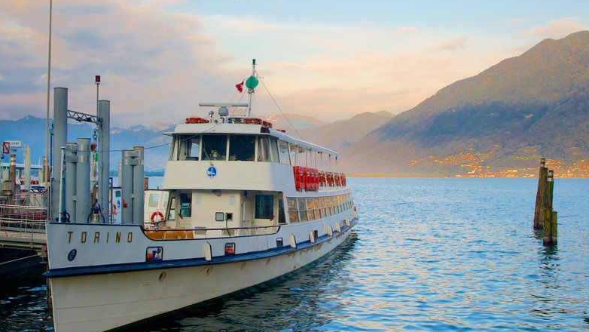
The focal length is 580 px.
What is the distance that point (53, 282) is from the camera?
14.1m

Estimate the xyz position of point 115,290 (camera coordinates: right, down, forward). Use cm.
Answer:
(-464, 322, 1540)

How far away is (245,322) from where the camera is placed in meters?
17.3

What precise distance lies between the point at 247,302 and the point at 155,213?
22.5 ft

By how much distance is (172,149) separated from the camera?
74.0ft

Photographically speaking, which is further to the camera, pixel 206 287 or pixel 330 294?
pixel 330 294

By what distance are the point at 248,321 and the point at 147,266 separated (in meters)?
3.59

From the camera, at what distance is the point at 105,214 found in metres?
24.8

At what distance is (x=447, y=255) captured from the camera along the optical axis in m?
32.4

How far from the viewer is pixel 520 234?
43.1 m

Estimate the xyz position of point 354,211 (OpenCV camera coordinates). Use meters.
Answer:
(4.13, 3.14, 40.00)

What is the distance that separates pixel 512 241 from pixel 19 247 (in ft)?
99.5

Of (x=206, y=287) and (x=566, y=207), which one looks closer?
(x=206, y=287)

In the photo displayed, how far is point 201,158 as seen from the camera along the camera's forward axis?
2199 centimetres

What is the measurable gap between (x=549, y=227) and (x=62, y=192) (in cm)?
2706

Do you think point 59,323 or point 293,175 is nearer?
point 59,323

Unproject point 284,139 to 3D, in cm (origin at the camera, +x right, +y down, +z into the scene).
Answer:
(-41, -110, 2385)

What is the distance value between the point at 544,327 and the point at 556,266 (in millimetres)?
12145

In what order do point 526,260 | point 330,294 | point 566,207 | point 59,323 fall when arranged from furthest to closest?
point 566,207 → point 526,260 → point 330,294 → point 59,323

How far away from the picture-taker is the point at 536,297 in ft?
69.5

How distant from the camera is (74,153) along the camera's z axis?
18612 mm

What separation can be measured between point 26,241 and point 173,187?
201 inches

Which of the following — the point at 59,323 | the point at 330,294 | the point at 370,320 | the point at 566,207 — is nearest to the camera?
the point at 59,323
